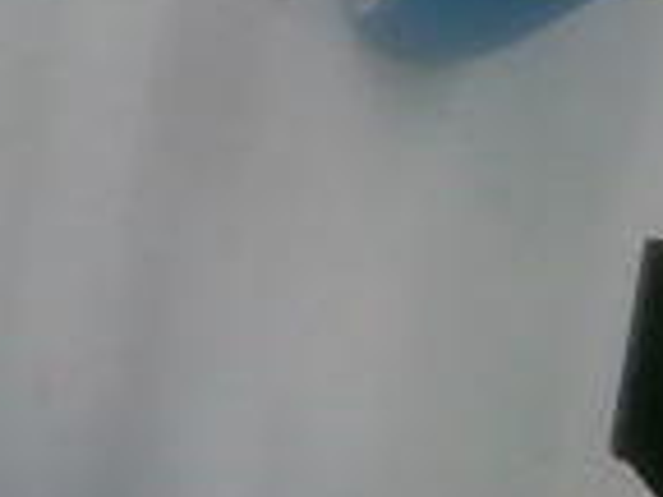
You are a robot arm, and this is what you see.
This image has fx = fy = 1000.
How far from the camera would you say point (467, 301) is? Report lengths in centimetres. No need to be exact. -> 31 cm
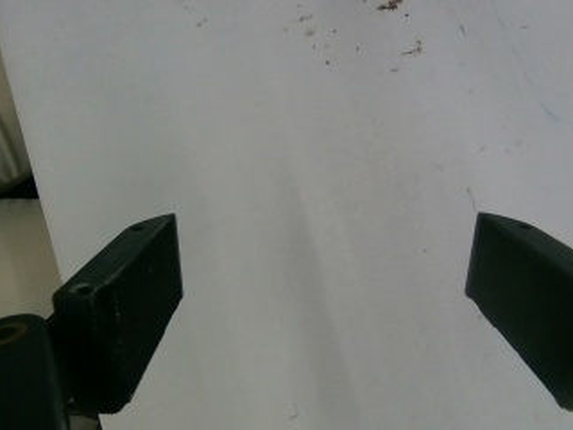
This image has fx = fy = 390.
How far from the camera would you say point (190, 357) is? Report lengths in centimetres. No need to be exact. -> 22 cm
